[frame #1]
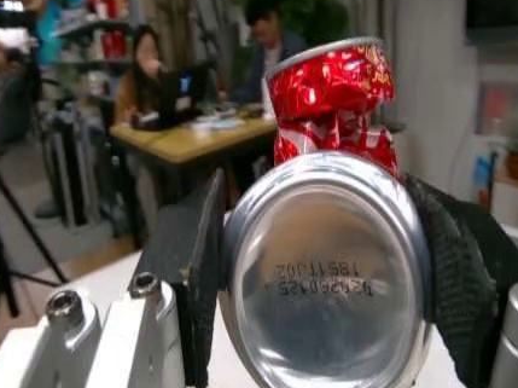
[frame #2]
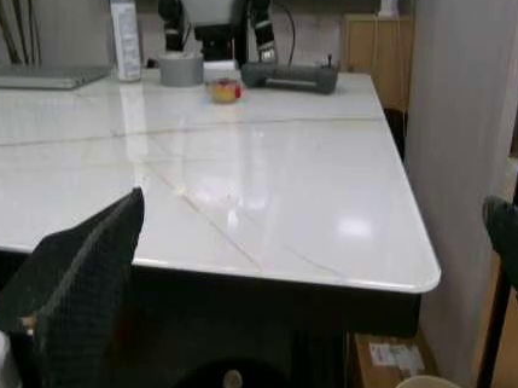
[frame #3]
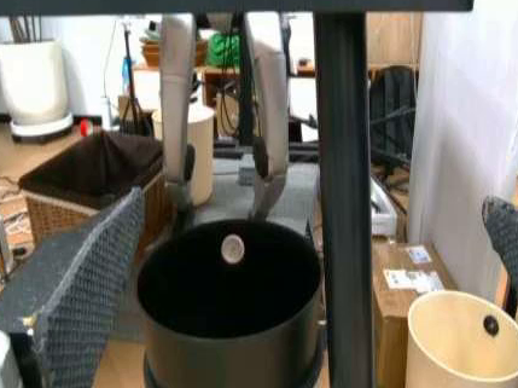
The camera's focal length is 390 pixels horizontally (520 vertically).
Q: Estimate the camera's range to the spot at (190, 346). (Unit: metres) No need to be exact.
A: It's about 0.4 metres away.
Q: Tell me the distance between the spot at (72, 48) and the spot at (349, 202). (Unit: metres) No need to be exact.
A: About 3.0 metres, straight-line.
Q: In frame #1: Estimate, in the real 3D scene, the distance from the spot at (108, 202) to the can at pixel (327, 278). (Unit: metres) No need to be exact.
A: Around 3.1 metres, point to point.
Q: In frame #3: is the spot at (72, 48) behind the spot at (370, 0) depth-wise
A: yes
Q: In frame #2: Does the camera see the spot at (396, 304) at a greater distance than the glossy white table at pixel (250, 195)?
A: no
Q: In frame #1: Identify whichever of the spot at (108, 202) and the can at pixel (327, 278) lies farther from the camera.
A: That's the spot at (108, 202).
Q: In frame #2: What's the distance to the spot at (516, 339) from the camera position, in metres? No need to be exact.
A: About 1.5 metres.
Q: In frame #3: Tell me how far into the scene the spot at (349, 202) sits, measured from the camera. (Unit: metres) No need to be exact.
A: I'd say 0.3 metres.
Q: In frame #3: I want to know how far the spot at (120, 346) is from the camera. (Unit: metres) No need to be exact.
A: Roughly 1.2 metres.
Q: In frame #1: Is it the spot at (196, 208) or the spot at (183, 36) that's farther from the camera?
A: The spot at (183, 36) is the farther one.
